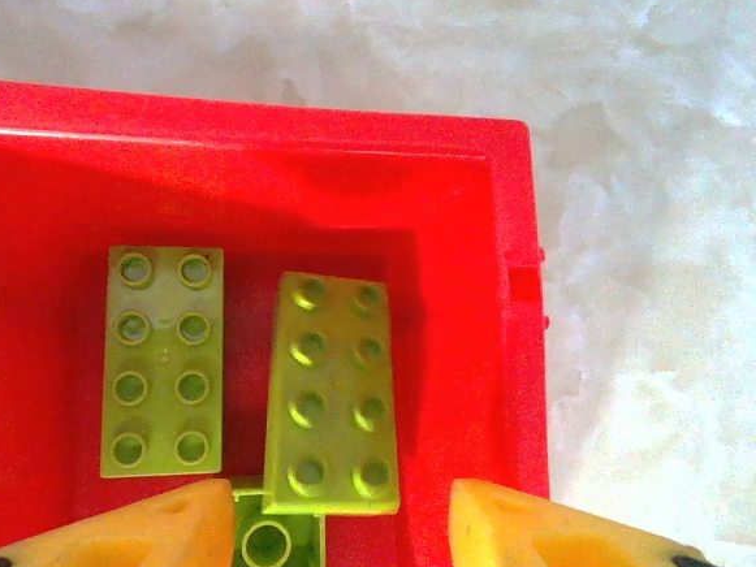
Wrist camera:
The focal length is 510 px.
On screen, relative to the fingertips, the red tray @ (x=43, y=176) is higher.
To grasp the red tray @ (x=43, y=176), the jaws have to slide left.
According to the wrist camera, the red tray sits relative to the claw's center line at 54 millimetres up.
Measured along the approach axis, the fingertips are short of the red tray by 30 millimetres.
